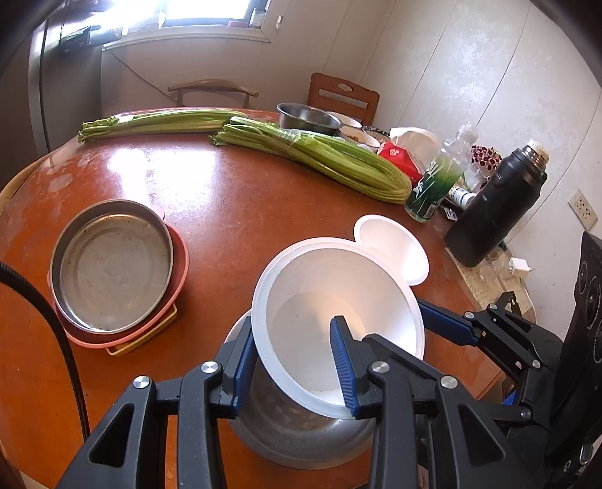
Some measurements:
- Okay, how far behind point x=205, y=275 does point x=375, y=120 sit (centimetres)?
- 95.1 centimetres farther.
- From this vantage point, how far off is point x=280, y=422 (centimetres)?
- The camera is 15.4 centimetres from point x=280, y=422.
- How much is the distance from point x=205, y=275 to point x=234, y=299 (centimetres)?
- About 4.1 centimetres.
